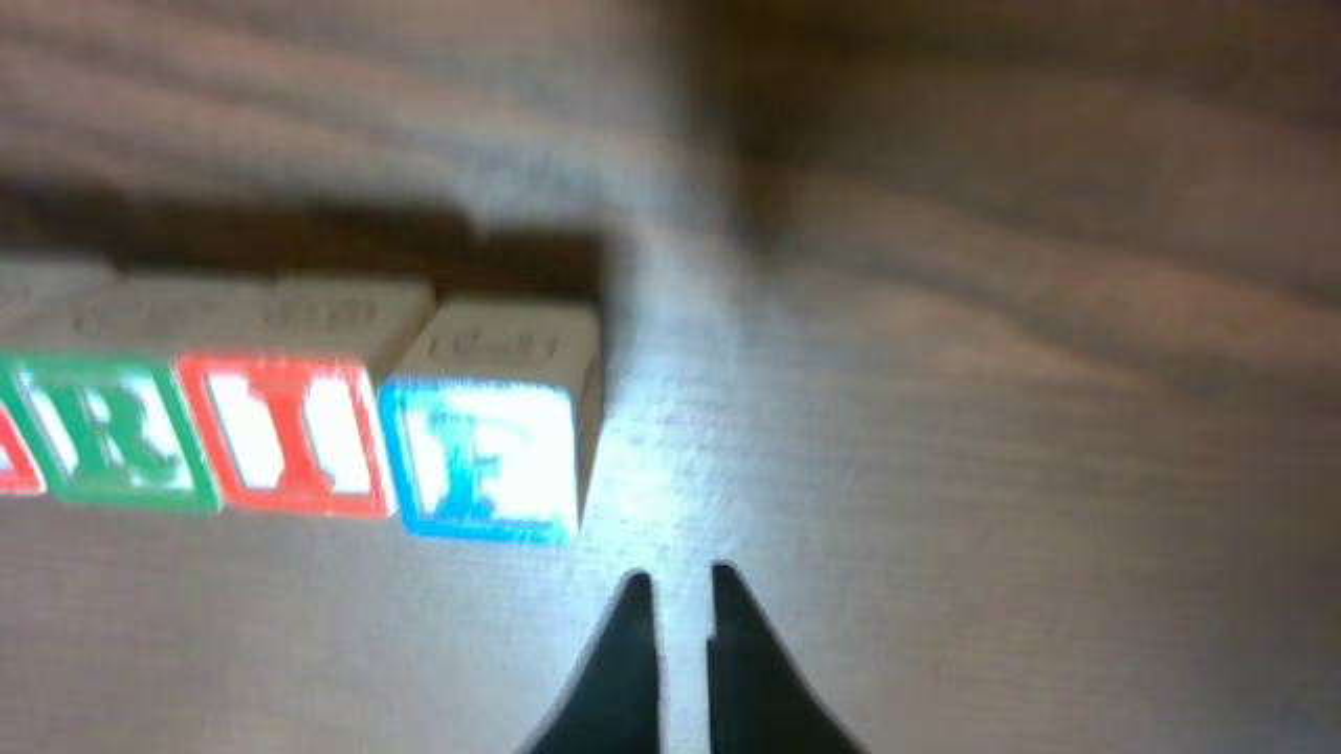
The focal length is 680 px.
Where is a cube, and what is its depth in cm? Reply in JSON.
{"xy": [491, 394], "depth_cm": 10.0}
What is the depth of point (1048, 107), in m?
0.10
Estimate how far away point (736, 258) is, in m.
0.12
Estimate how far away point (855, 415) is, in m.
0.13
